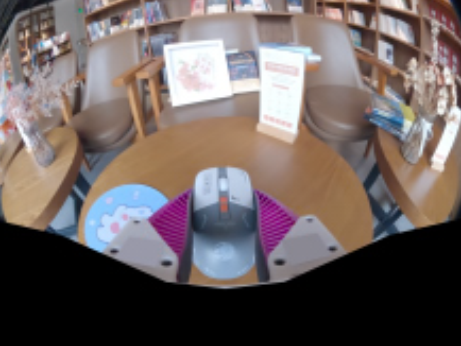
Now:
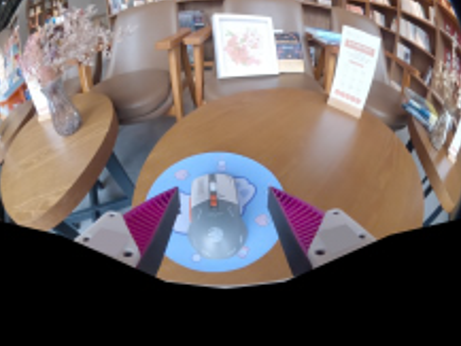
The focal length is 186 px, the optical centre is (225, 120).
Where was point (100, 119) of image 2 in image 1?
[68, 153]
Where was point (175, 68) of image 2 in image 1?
[133, 101]
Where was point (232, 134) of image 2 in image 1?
[152, 168]
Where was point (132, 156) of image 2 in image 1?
hidden
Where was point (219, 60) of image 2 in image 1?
[172, 89]
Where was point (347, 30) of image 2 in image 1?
[265, 52]
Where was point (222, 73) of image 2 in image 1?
[175, 101]
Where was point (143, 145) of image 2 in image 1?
hidden
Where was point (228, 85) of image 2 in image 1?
[182, 113]
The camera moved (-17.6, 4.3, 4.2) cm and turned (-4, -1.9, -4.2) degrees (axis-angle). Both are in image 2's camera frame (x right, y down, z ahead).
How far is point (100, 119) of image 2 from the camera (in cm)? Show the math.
Match in image 1: (68, 153)
Lens distortion: too large to triangulate
Depth ≈ 41.1 cm
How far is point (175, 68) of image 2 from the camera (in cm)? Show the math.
Match in image 1: (133, 101)
Lens distortion: too large to triangulate
Depth ≈ 76.3 cm
